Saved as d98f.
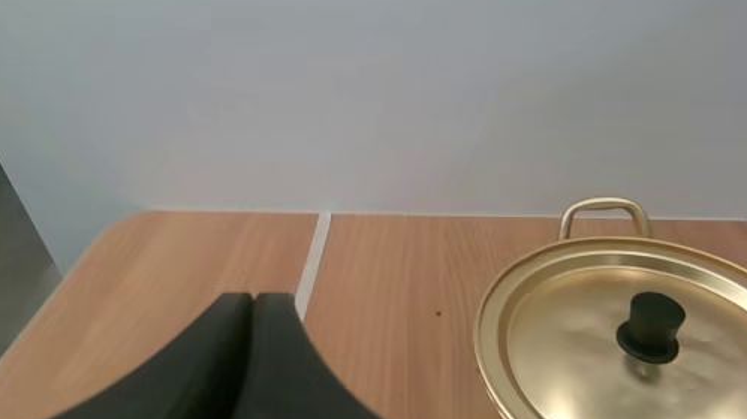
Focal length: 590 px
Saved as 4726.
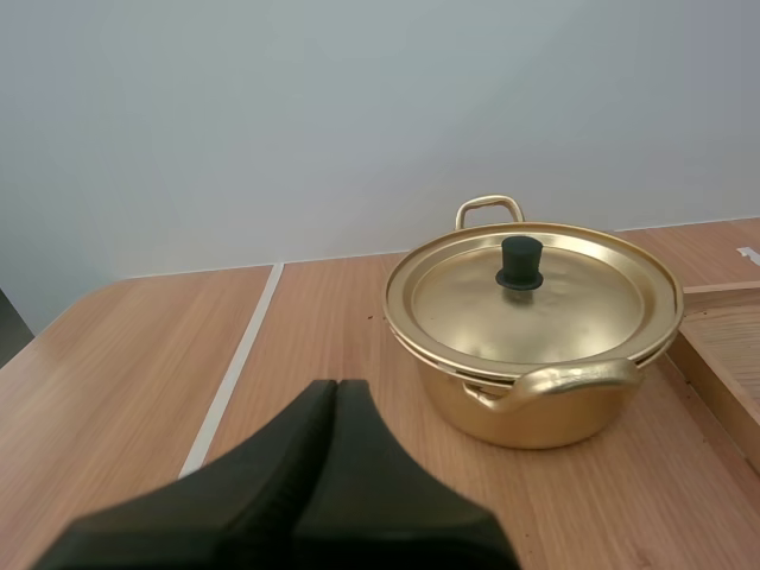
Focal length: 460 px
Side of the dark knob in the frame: right.
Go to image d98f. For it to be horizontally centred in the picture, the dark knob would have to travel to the left.
